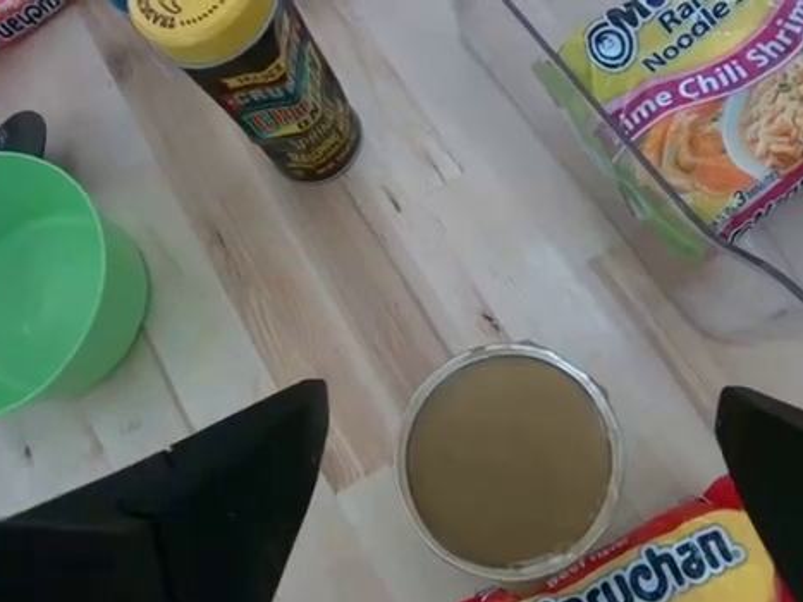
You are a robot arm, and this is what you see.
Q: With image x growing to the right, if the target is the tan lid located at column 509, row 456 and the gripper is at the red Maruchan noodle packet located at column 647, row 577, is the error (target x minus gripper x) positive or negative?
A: negative
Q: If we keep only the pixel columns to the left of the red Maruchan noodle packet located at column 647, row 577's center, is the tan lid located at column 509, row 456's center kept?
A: yes
